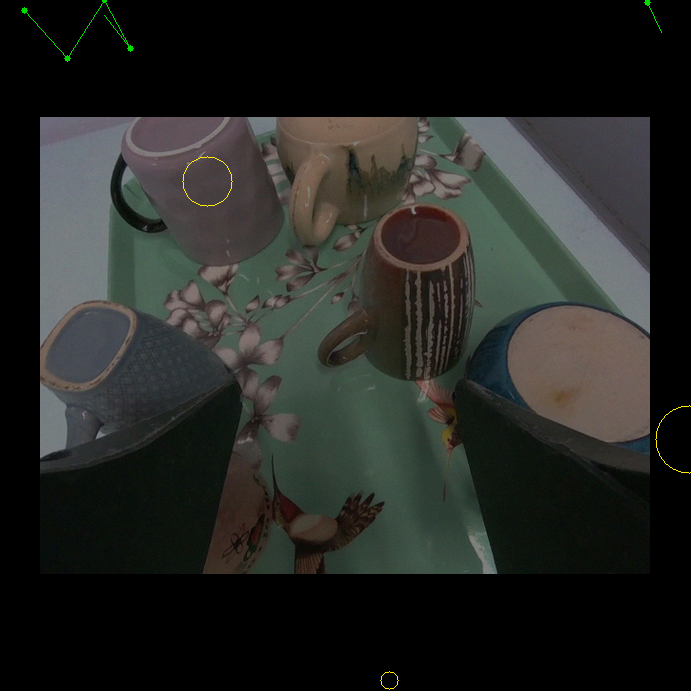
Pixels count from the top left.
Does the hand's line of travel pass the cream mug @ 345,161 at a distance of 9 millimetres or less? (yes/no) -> No
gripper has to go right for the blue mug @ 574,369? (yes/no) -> Yes
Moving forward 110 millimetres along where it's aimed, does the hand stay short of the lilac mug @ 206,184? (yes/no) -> Yes
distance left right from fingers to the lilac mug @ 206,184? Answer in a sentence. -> I need to move sideways to line up with the lilac mug @ 206,184, and the move is 88 millimetres left.
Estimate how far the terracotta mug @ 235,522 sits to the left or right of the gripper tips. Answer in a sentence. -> Lining my fingers up with the terracotta mug @ 235,522 takes a sideways move of 47 millimetres left.
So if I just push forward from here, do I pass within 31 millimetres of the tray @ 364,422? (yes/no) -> No
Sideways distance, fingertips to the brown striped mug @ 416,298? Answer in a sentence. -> The side-to-side move that centers the gripper on the brown striped mug @ 416,298 is 31 millimetres right.
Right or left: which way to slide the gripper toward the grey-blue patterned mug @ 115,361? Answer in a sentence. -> With the gripper as reference, the grey-blue patterned mug @ 115,361 sits to the left.
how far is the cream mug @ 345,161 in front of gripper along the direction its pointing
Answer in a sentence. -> Looking down the gripper's axis, the fingertips are behind the cream mug @ 345,161 by 158 millimetres.
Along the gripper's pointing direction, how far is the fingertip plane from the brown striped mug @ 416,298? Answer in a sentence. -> Projected onto the approach axis, the distance from the fingertips to the brown striped mug @ 416,298 comes to 38 millimetres.
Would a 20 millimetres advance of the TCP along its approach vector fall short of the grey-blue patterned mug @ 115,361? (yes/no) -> No
